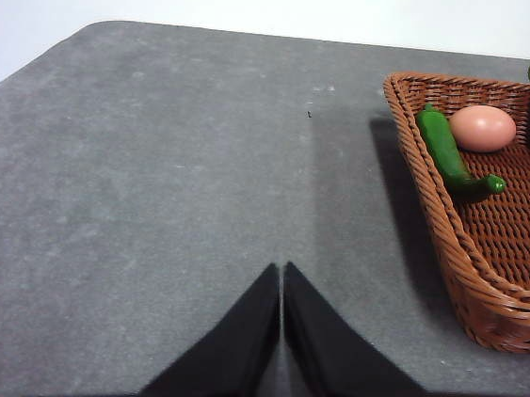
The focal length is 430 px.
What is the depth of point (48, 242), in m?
0.286
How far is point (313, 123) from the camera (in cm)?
46.3
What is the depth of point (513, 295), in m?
0.195
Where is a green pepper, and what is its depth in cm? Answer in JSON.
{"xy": [449, 153], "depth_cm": 35.1}
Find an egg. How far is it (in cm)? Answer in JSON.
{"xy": [482, 129], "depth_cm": 39.2}
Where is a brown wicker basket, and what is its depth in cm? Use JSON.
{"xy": [482, 275], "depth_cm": 20.5}
